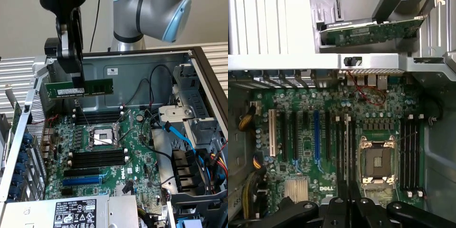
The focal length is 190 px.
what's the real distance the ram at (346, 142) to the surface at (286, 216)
277 mm
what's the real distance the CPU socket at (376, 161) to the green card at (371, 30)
235 mm
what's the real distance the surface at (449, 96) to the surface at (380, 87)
107 mm
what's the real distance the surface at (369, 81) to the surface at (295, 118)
149 mm
